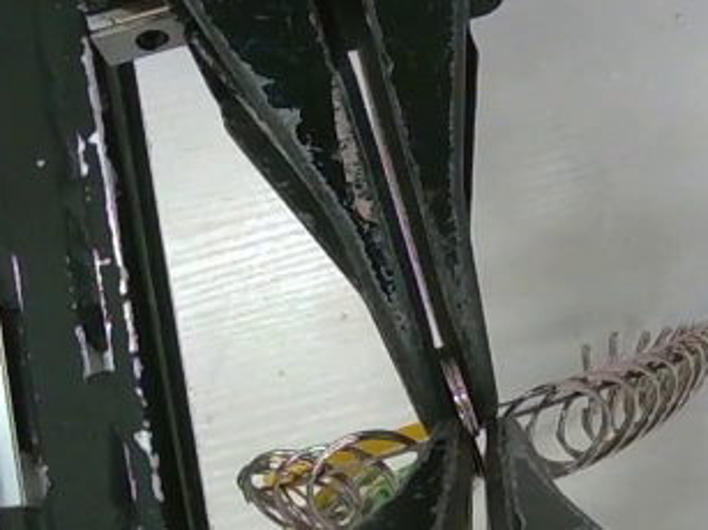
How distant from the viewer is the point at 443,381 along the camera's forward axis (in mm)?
141

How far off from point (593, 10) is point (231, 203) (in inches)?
5.56

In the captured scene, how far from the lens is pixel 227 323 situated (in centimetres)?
31.6

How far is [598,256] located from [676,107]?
5.7 centimetres

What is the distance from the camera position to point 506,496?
10.3 centimetres

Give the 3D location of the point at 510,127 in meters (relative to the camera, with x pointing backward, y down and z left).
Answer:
(-0.305, -0.046, -0.053)

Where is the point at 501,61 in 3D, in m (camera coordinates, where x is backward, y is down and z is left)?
(-0.311, -0.070, -0.051)

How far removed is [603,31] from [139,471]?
21.6cm

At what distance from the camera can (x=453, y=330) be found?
0.454ft

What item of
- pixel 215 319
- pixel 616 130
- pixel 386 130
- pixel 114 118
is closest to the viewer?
pixel 386 130

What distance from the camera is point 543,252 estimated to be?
29.5 centimetres

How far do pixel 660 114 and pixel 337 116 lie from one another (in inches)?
7.90

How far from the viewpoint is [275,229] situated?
318 mm

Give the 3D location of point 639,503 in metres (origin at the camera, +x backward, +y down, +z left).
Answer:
(-0.272, 0.076, -0.091)

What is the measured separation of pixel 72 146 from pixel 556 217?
17.2cm

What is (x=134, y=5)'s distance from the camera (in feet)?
0.567

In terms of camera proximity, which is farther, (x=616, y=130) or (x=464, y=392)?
(x=616, y=130)

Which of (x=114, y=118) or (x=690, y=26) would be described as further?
(x=114, y=118)

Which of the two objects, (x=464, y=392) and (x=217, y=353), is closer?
(x=464, y=392)

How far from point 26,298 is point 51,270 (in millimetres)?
13

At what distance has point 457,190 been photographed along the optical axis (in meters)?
0.131

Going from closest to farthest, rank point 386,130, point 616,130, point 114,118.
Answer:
point 386,130 → point 616,130 → point 114,118

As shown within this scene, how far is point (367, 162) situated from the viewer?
0.129 metres
